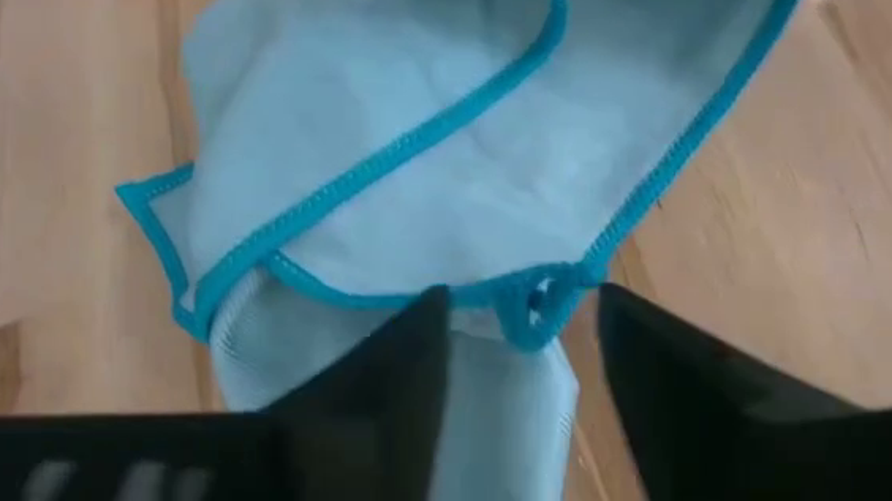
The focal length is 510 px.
**From the wrist camera, does the cloth at pixel 459,114 show up left or right of the gripper?**
left

**The cloth at pixel 459,114: still ahead of the fingertips after they advance 13 cm in the direction they face?**
no

**For the tool to point directly at the cloth at pixel 459,114, does it move up or down in the camera picture?**
up

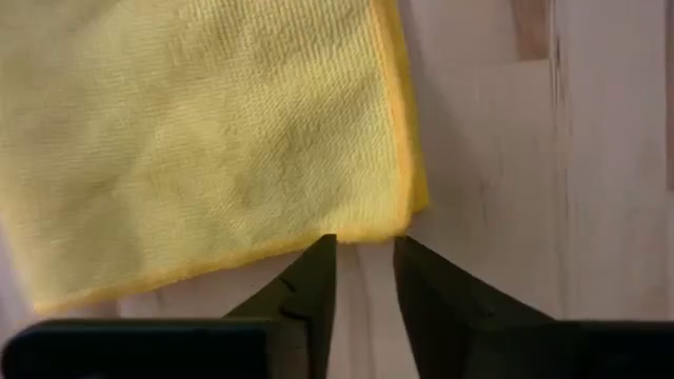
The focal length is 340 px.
**From the wrist camera, does the yellow towel at pixel 206,116 show up left or right of the gripper?**
left

**The yellow towel at pixel 206,116: still ahead of the fingertips after they advance 4 cm in the direction they face?**
no

**For the tool to point directly at the yellow towel at pixel 206,116, does it move up or down in the camera picture?**
up

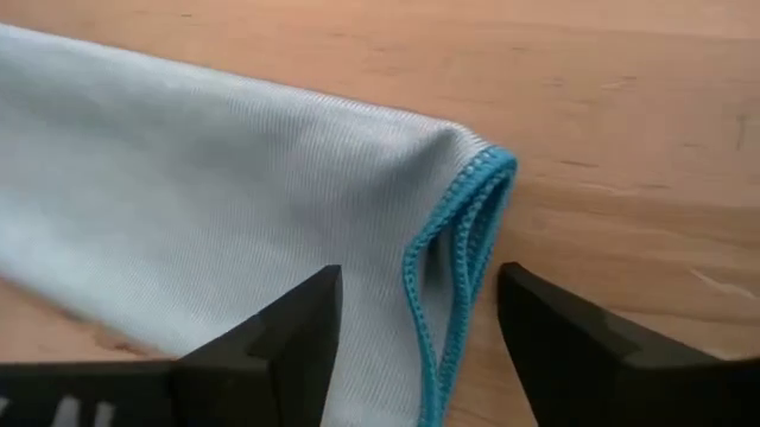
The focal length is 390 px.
**From the wrist camera, does the towel at pixel 202,182 show up left or right of the gripper?**
left

**The towel at pixel 202,182: still ahead of the fingertips after they advance 1 cm in the direction they face?**
yes

**For the tool to point directly at the towel at pixel 202,182, does it move up or down in the camera picture?**
up

